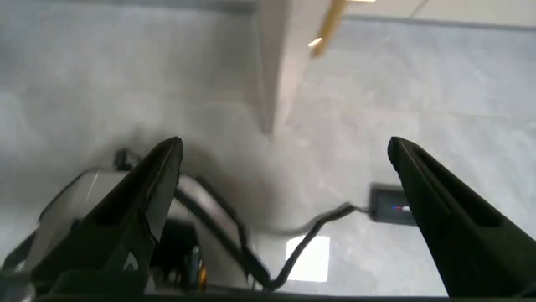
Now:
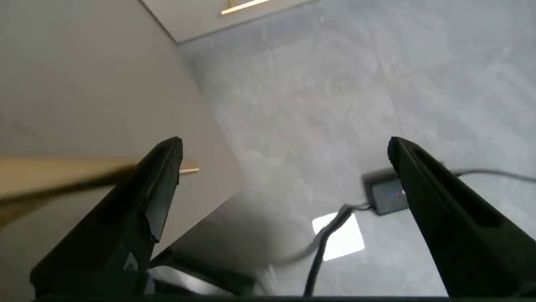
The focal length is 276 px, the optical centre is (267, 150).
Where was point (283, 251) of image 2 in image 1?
[279, 221]
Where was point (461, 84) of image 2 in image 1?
[485, 139]
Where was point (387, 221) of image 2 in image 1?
[379, 229]
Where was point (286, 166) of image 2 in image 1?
[309, 149]
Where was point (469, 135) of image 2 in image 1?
[476, 185]
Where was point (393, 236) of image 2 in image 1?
[380, 245]
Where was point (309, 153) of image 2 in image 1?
[333, 146]
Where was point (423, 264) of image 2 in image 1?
[397, 280]
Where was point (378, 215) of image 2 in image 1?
[374, 220]
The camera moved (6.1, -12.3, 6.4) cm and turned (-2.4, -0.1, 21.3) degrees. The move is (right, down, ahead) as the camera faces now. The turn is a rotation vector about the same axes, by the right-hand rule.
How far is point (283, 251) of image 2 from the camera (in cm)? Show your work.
Same point in image 1: (279, 221)
Lens distortion: small
With the camera's turn undone = (279, 221) rotated by (2.4, 0.1, -21.3) degrees = (302, 200)
Shift in y = 200 − 251 = -51 px
Pixels from centre = 200 − 150 = 50 px
Depth = (focal length × move down − pixels from centre × move ahead) / shift = (276 × (-12.3) − 50 × 6.4) / (-51) = (-3394.8 − 320) / (-51) = -3714.8 / (-51) = 72.8 cm
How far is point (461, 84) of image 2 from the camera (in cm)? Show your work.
Same point in image 1: (485, 139)
Lens distortion: small
With the camera's turn undone = (485, 139) rotated by (2.4, 0.1, -21.3) degrees = (466, 48)
Shift in y = 48 − 84 = -36 px
Pixels from centre = 48 − 150 = -102 px
Depth = (focal length × move down − pixels from centre × move ahead) / shift = (276 × (-12.3) − (-102) × 6.4) / (-36) = (-3394.8 − (-652.8)) / (-36) = -2742 / (-36) = 76.2 cm
